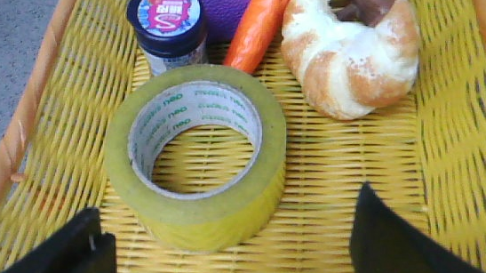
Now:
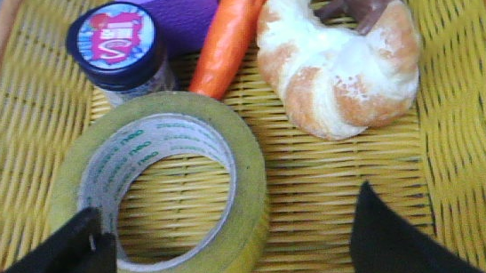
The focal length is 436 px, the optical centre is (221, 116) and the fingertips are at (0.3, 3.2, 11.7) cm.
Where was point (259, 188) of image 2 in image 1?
[280, 143]
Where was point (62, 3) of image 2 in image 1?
out of view
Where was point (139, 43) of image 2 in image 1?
[187, 18]
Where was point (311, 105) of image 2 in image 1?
[327, 83]
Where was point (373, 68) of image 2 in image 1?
[381, 52]
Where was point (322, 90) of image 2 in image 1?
[336, 70]
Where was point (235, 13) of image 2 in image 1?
[265, 6]
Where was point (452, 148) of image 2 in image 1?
[444, 130]
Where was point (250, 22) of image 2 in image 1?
[277, 15]
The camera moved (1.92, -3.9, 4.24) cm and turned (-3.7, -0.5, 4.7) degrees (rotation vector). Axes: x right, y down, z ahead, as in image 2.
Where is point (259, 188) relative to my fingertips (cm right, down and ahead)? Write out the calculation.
Same point in image 1: (280, 143)
Lens distortion: small
Without the rotation = (280, 143) rotated by (3.7, 0.5, -4.7) degrees = (285, 110)
Shift in y = 110 - 188 = -78 px
Pixels from centre = 110 - 116 = -6 px
Depth = (focal length · move down - pixels from centre · move ahead) / shift = (436 · (-3.9) - (-6) · 4.24) / (-78) = (-1700.4 - (-25.44)) / (-78) = -1674.96 / (-78) = 21.5 cm
Right of the camera = (x - centre x) · depth / focal length = (259 - 221) · 21.5 / 436 = 1.9 cm
Down from the camera = (y - centre y) · depth / focal length = (188 - 116) · 21.5 / 436 = 3.6 cm
From the fingertips = (right, down, depth) - fingertips = (1.9, 3.6, 21.5) - (0.3, 3.2, 11.7) = (1.6, 0.4, 9.8) cm
Between the fingers? no
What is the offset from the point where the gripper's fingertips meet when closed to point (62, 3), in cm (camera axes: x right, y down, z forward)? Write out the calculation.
Same point in image 1: out of view, so can't triangulate
Depth ≈ 31.8 cm
Right of the camera ≈ -11.5 cm
Down from the camera ≈ -8.1 cm
From the fingertips = (right, down, depth) - fingertips = (-11.5, -8.1, 31.8) - (0.3, 3.2, 11.7) = (-11.8, -11.3, 20.1) cm
Between the fingers? no
